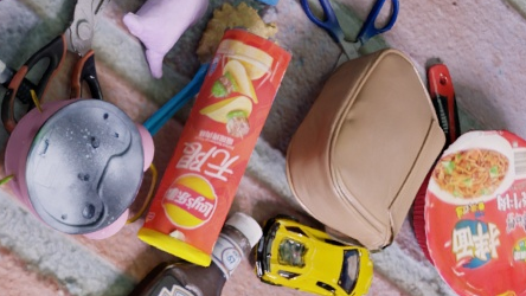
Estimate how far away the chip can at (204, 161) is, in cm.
100.4
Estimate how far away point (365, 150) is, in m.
1.059
